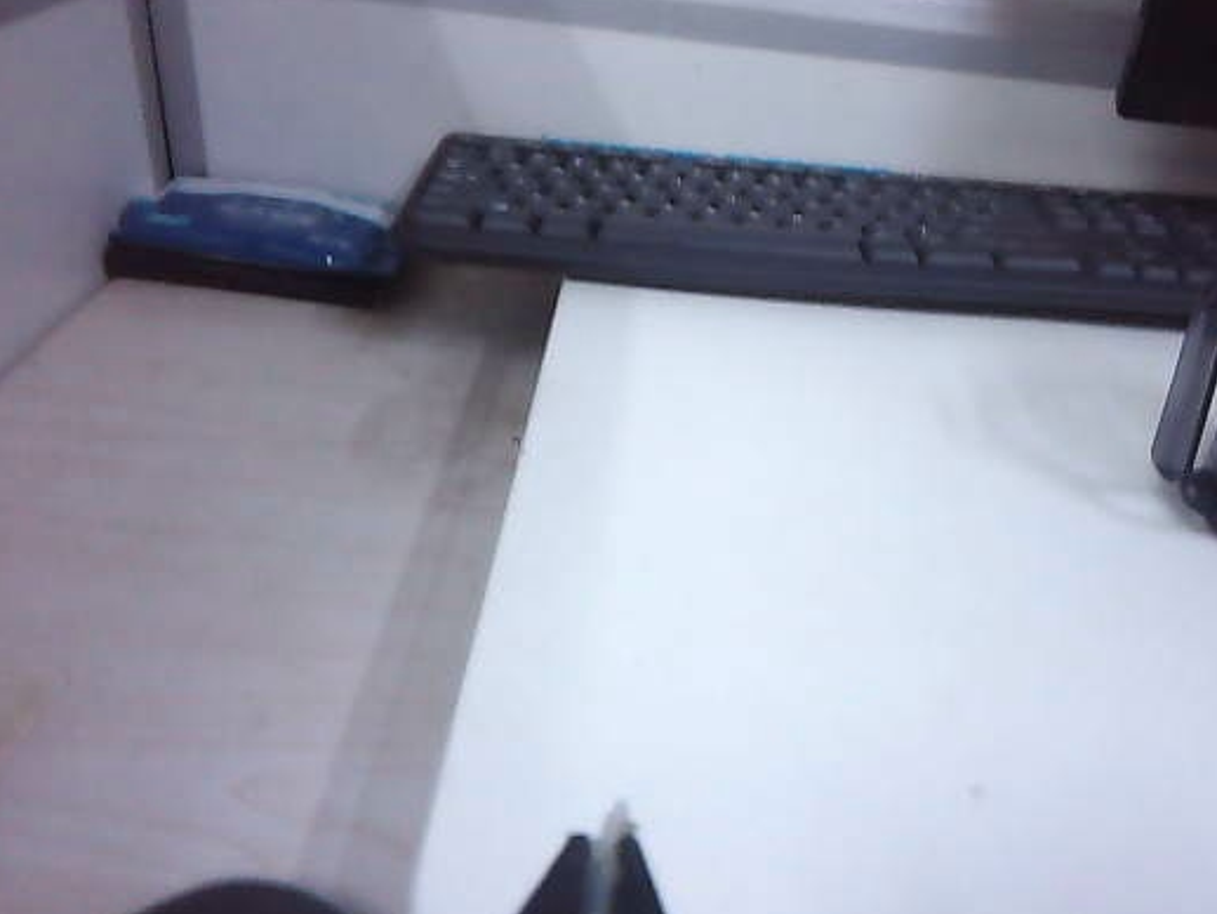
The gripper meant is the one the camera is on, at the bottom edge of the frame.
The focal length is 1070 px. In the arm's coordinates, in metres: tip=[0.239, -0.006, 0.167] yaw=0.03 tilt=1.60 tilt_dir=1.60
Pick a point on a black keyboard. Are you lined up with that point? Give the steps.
Black keyboard: pixel (858, 234)
Going straight down, the gripper lands: below the image
Error right in the image ≈ 0.078 m
Error up in the image ≈ 0.392 m
Image right, in the arm's axes = (cos(yaw), sin(yaw)) = (cos(0.03), sin(0.03)) = (1.000, 0.030)
Image up, in the arm's axes = (-sin(yaw), cos(yaw)) = (-0.030, 1.000)
Move = error right × image right + error up × image up = 0.078 × (1.000, 0.030) + 0.392 × (-0.030, 1.000) = (0.066, 0.394) m
Target = tip + move = (0.239, -0.006) + (0.066, 0.394) = (0.305, 0.388) m
Length of the move = √(0.066² + 0.394²) = 0.399 m
Lined up (within 0.02 m)? 0.399 ≥ 0.02, so no
